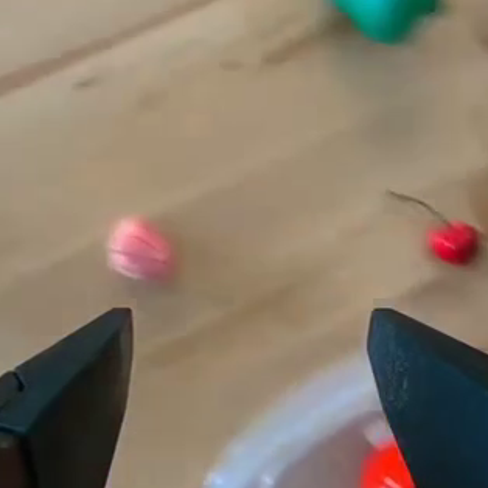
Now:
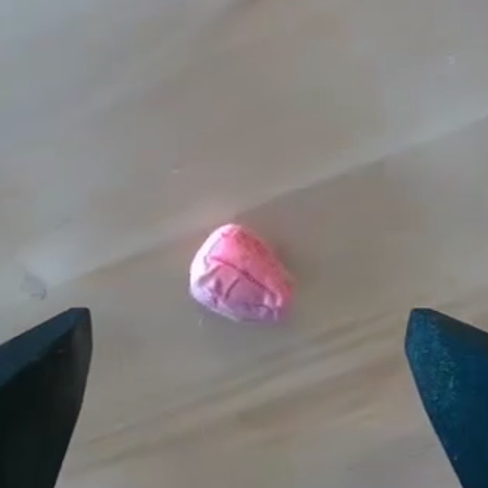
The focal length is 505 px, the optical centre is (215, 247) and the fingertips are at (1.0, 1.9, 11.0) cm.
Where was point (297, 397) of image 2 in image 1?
[190, 335]
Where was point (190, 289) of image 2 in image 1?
[111, 264]
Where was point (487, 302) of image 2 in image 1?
[297, 262]
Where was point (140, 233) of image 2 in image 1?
[81, 235]
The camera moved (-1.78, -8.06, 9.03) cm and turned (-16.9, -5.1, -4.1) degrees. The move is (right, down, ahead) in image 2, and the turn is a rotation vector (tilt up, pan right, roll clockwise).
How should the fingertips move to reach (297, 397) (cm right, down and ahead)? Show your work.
Same point in image 1: (190, 335)
Lens distortion: small
With the camera's turn undone = (190, 335) rotated by (16.9, 5.1, 4.1) degrees = (234, 184)
Disparity in y = 184 − 397 = -213 px
Pixels from centre = 184 − 247 = -63 px
Depth = (focal length × move down − pixels from centre × move ahead) / disparity = (505 × (-8.06) − (-63) × 9.03) / (-213) = (-4070.3 − (-568.89)) / (-213) = -3501.41 / (-213) = 16.4 cm
Right of the camera = (x − centre x) × depth / focal length = (297 − 215) × 16.4 / 505 = 2.7 cm
Down from the camera = (y − centre y) × depth / focal length = (397 − 247) × 16.4 / 505 = 4.9 cm
From the fingertips = (right, down, depth) − fingertips = (2.7, 4.9, 16.4) − (1.0, 1.9, 11.0) = (1.7, 3.0, 5.4) cm
Would the fingertips close on that exact spot? no
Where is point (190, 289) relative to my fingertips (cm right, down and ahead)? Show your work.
Same point in image 1: (111, 264)
Lens distortion: small
With the camera's turn undone = (111, 264) rotated by (16.9, 5.1, 4.1) degrees = (159, 107)
Disparity in y = 107 − 289 = -182 px
Pixels from centre = 107 − 247 = -140 px
Depth = (focal length × move down − pixels from centre × move ahead) / disparity = (505 × (-8.06) − (-140) × 9.03) / (-182) = (-4070.3 − (-1264.2)) / (-182) = -2806.1 / (-182) = 15.4 cm
Right of the camera = (x − centre x) × depth / focal length = (190 − 215) × 15.4 / 505 = -0.8 cm
Down from the camera = (y − centre y) × depth / focal length = (289 − 247) × 15.4 / 505 = 1.3 cm
From the fingertips = (right, down, depth) − fingertips = (-0.8, 1.3, 15.4) − (1.0, 1.9, 11.0) = (-1.8, -0.6, 4.4) cm
Would the fingertips close on that exact spot? no
